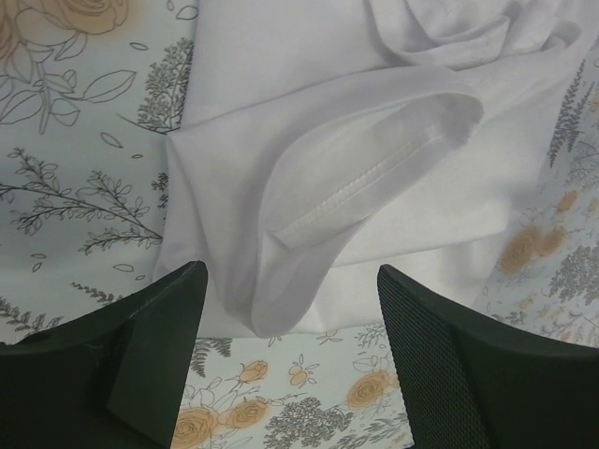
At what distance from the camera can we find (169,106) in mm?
148

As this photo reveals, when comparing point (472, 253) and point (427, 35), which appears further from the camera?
point (472, 253)

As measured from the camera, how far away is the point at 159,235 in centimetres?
17.0

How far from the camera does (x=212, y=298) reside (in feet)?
0.624

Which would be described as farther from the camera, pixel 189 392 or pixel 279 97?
pixel 189 392

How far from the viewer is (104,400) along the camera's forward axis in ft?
0.240

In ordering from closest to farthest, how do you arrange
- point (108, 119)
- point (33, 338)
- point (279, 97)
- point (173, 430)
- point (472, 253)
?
point (33, 338) → point (173, 430) → point (108, 119) → point (279, 97) → point (472, 253)

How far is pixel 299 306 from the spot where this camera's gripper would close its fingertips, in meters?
0.061

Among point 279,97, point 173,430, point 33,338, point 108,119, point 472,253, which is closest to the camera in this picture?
point 33,338

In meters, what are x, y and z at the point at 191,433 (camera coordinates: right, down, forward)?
(-0.066, 0.134, 0.238)

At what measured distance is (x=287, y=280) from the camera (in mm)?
195

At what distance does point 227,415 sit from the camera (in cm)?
24.4

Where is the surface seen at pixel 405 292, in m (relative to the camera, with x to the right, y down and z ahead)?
(0.035, 0.020, 0.113)

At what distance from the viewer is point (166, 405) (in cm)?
10.8

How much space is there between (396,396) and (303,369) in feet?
0.397

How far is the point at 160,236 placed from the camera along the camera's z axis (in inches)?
6.70

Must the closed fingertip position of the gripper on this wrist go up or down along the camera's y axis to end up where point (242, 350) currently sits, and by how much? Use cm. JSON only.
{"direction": "down", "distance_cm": 5.7}

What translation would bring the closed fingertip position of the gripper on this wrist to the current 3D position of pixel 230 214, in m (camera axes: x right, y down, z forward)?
(-0.027, -0.024, 0.021)

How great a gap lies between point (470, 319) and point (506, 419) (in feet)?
0.095

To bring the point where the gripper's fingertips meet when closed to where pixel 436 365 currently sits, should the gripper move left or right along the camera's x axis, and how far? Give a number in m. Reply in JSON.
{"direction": "right", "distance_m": 0.037}

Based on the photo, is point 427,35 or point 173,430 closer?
point 173,430

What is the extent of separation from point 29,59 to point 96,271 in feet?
0.288

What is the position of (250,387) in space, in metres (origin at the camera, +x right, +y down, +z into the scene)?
(-0.028, 0.105, 0.241)

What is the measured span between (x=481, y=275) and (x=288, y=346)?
156 mm

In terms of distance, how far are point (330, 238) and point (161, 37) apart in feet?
0.389

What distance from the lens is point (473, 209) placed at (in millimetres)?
227

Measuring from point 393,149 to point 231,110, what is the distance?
8.4cm
